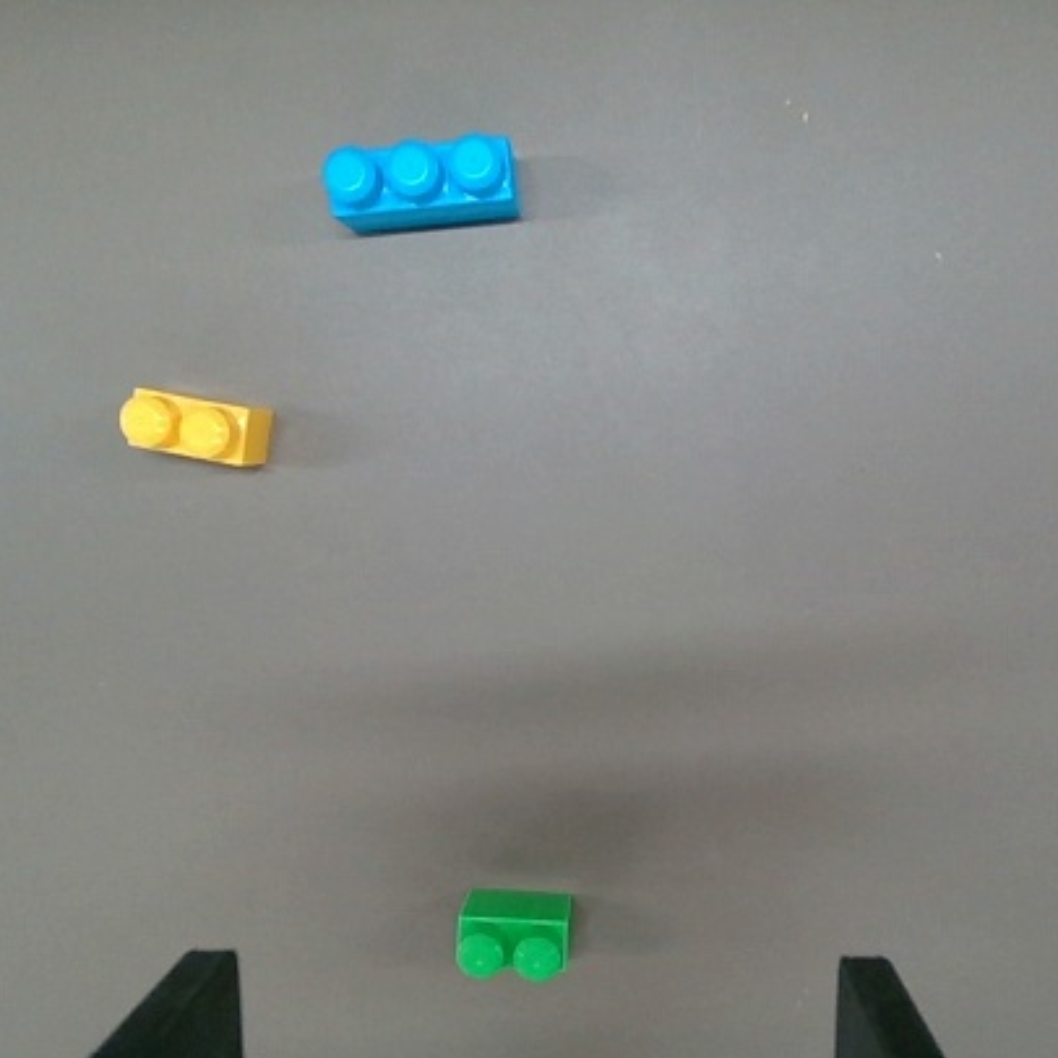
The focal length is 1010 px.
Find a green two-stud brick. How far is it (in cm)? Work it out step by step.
Position in the image: (514, 936)
Opposite edges: (456, 932), (568, 937)
Span in pixels = √((568 − 456)² + (937 − 932)²) = 112 px
Actual span ≈ 6.3 cm
Distance from the camera = focal length × actual span / span in pixels = 1010 × 6.3 / 112 = 56.8 cm
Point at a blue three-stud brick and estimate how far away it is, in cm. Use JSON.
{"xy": [423, 178], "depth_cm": 49.7}
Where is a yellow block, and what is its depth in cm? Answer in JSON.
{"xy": [201, 428], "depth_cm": 52.9}
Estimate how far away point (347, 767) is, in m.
0.599
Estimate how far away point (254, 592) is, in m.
0.585
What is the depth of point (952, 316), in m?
0.554
